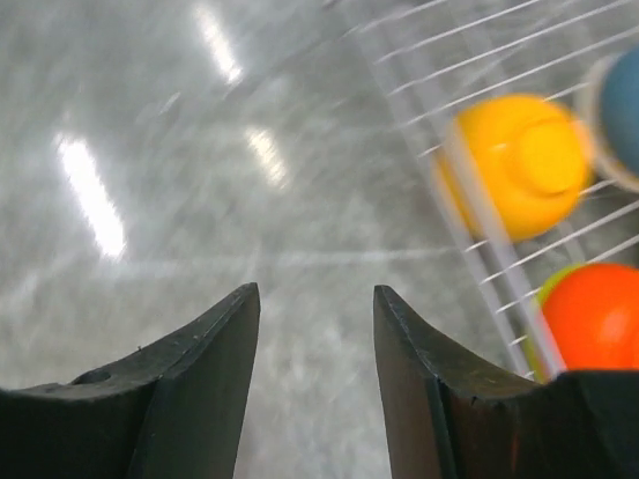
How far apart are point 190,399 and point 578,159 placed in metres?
0.29

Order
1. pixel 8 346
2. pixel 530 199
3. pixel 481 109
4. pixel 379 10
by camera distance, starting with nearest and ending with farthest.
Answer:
pixel 530 199 < pixel 481 109 < pixel 8 346 < pixel 379 10

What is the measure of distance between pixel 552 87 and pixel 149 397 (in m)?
0.44

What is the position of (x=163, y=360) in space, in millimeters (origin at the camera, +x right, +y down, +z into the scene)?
(-29, 23, 86)

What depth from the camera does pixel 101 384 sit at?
7.2 centimetres

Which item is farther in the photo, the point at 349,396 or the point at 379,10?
the point at 379,10

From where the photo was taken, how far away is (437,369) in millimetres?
80

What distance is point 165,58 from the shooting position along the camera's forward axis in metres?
0.37

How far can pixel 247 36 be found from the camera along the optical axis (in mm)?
375

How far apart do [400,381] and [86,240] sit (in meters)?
0.32

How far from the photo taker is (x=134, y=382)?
0.07 meters

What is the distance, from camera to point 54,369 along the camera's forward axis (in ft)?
1.12

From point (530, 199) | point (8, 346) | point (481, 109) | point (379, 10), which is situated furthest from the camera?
point (379, 10)

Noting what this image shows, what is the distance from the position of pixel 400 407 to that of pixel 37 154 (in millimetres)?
359

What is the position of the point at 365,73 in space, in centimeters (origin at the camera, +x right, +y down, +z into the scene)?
(4.0, -14.1, 38.5)

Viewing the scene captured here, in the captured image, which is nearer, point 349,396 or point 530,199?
point 530,199

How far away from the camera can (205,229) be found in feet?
1.18

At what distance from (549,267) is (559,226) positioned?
39 millimetres

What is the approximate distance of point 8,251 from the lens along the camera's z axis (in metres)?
0.34

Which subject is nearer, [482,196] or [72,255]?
[482,196]

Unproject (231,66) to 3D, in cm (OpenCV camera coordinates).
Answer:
(-7.2, -14.1, 37.2)

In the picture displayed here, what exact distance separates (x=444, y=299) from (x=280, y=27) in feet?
0.87

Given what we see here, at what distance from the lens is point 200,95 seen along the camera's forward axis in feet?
1.20
